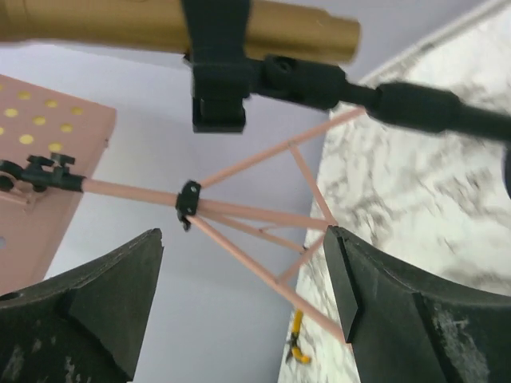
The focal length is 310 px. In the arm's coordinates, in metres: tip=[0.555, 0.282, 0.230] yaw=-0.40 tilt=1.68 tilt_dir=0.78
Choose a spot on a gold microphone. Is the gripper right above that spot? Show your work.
Gold microphone: at (281, 29)
Where the gripper would land: right of the picture
Offset right in the picture ≈ 0.090 m, after correcting for the viewing angle (in raw pixels, the point is left of the landing spot)
Offset up in the picture ≈ 0.048 m
Picture right, in the arm's axes = (cos(yaw), sin(yaw)) = (cos(-0.40), sin(-0.40)) = (0.921, -0.389)
Picture up, in the arm's axes = (-sin(yaw), cos(yaw)) = (0.389, 0.921)
Move = offset right * picture right + offset up * picture up = 0.090 * (0.921, -0.389) + 0.048 * (0.389, 0.921) = (0.102, 0.009) m
New position = tip + move = (0.555, 0.282) + (0.102, 0.009) = (0.657, 0.291) m
Length of the move = sqrt(0.102^2 + 0.009^2) = 0.102 m
Lined up (within 0.02 m)? 0.102 >= 0.02, so no
